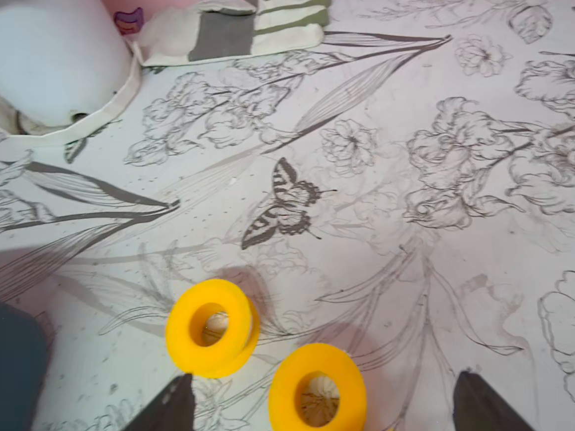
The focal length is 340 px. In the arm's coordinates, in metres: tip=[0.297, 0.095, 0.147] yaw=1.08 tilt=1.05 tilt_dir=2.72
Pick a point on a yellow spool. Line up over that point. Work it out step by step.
Yellow spool: at (316, 402)
Where the gripper would land: (350, 418)
Error right in the picture ≈ -0.023 m
Error up in the picture ≈ 0.009 m
Picture right, in the arm's axes = (cos(yaw), sin(yaw)) = (cos(1.08), sin(1.08)) = (0.471, 0.882)
Picture up, in the arm's axes = (-sin(yaw), cos(yaw)) = (-0.882, 0.471)
Move = error right × picture right + error up × picture up = -0.023 × (0.471, 0.882) + 0.009 × (-0.882, 0.471) = (-0.019, -0.016) m
Target = tip + move = (0.297, 0.095) + (-0.019, -0.016) = (0.278, 0.079) m
Length of the move = √((-0.019)² + (-0.016)²) = 0.025 m
Already lined up (within 0.02 m)? 0.025 ≥ 0.02, so no
